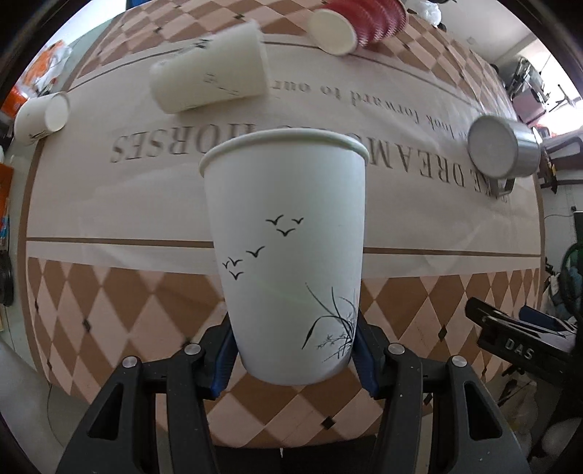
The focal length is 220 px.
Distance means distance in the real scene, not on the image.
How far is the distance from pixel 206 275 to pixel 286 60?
0.225m

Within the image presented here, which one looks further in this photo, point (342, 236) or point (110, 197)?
point (110, 197)

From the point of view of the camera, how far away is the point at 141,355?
0.488 feet

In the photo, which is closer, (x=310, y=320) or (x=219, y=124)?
(x=310, y=320)

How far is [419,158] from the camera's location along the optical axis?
187 mm

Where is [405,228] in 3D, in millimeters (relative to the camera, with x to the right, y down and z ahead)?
(99, -16, 181)

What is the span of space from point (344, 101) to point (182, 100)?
147 mm

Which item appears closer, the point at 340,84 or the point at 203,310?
the point at 203,310

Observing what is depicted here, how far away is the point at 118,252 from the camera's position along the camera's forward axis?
0.494 ft

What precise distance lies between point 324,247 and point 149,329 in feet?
0.560

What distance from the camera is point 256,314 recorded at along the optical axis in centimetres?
7.4

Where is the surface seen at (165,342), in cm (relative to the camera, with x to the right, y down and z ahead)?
(-10.7, 8.0, 15.3)

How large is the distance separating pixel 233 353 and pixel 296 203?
0.229 feet

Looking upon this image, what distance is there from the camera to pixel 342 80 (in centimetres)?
18.0

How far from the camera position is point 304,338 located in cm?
7.4

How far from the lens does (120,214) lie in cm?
15.2

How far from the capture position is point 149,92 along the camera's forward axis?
156mm

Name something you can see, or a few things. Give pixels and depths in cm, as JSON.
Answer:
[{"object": "table", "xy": [109, 310], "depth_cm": 14.6}]
